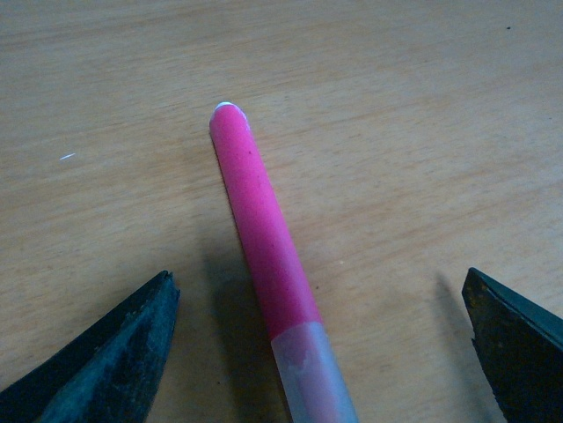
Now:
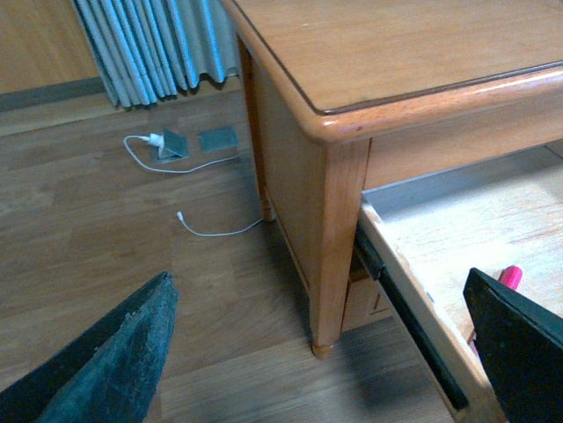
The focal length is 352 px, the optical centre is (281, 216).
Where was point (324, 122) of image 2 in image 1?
out of view
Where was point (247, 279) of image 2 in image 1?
hidden
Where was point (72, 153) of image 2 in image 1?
out of view
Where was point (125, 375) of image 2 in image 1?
on the gripper
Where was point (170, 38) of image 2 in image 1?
out of view
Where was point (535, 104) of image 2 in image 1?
out of view
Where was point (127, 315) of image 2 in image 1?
on the gripper
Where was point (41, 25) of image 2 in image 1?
out of view
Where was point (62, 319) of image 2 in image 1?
out of view
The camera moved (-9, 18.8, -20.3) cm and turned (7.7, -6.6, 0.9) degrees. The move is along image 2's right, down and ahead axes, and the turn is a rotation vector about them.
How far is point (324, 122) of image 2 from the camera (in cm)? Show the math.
Match in image 1: out of view, so can't triangulate
Depth ≈ 24.3 cm
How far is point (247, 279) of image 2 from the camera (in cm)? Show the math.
Match in image 1: hidden, so can't triangulate
Depth ≈ 77.2 cm
